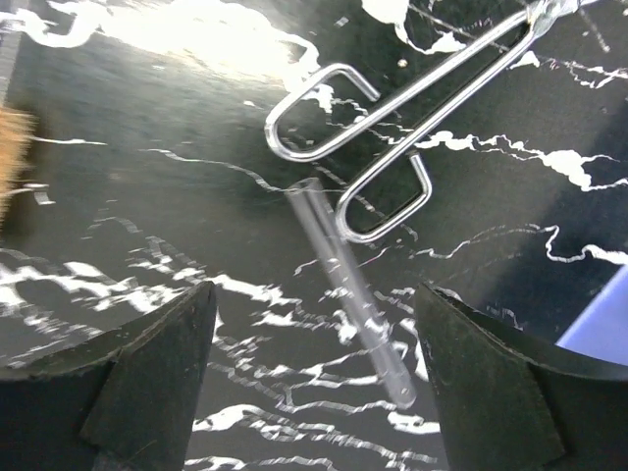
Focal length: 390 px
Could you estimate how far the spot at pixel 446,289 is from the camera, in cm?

Around 20.3 cm.

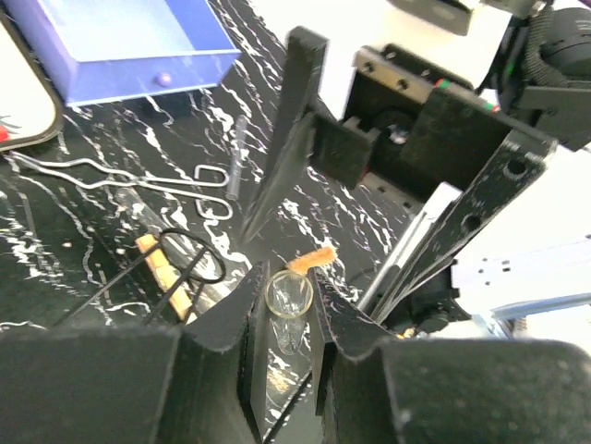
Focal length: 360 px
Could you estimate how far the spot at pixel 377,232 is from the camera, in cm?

Around 66.7 cm.

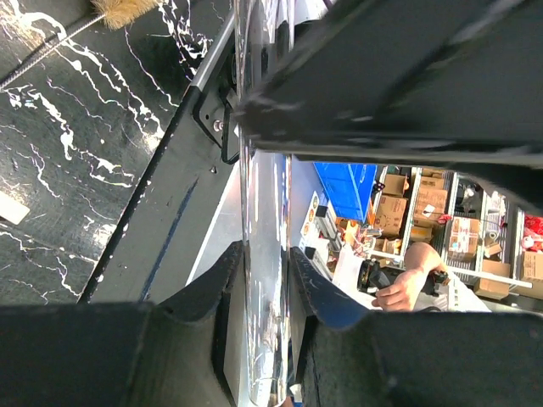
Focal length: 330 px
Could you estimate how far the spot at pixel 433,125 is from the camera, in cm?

Around 6.9 cm.

